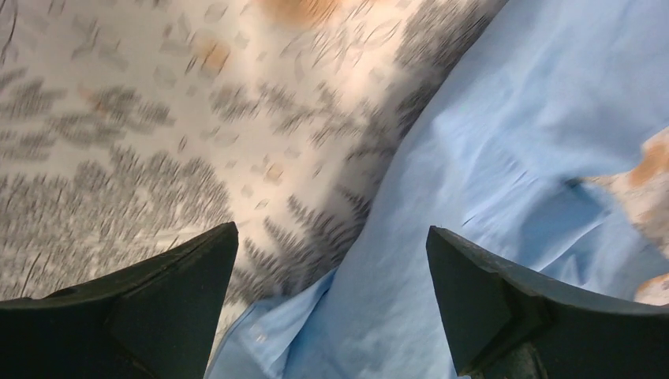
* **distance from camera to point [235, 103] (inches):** 6.6
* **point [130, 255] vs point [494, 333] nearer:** point [494, 333]
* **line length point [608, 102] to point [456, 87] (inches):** 6.7
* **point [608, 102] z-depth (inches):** 10.1
